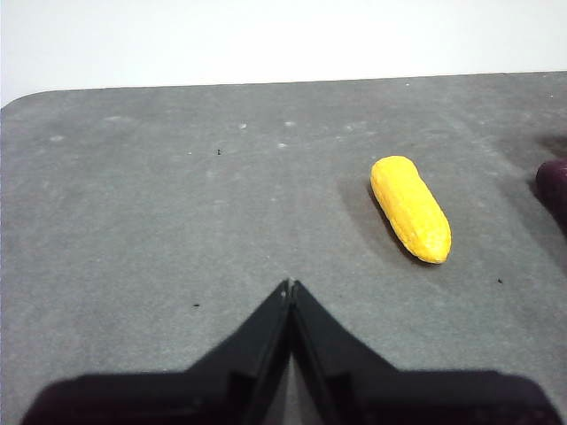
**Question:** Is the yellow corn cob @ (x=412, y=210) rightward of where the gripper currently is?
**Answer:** Yes

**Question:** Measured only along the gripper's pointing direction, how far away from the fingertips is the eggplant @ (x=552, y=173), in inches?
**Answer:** 9.5 inches

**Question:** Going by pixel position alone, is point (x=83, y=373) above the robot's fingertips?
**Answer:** No

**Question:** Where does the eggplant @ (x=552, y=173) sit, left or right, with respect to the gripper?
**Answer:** Right

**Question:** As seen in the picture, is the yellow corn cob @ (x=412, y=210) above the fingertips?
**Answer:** Yes

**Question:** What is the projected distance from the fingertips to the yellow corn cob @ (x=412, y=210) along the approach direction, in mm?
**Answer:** 179 millimeters

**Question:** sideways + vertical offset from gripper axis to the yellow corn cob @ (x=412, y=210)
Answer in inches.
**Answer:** 3.7 inches right / 1.4 inches down

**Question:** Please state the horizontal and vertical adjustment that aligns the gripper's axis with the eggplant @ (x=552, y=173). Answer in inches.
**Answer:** 9.4 inches right / 0.9 inches down

